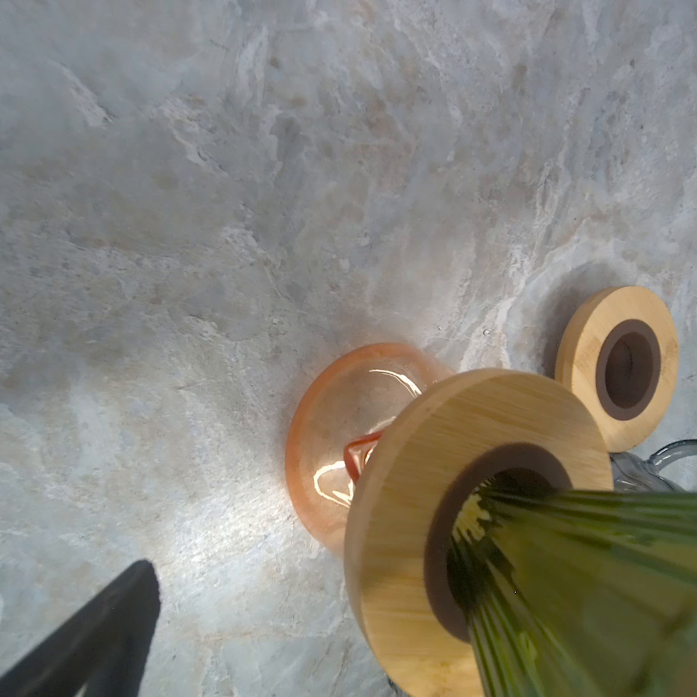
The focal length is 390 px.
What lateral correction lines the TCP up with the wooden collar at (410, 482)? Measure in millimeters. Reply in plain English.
The off-center distance of the wooden collar at (410, 482) from the gripper centerline is 18 mm to the right.

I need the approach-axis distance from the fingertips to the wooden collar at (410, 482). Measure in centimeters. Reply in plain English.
The approach-axis offset between the TCP and the wooden collar at (410, 482) is 2.0 cm.

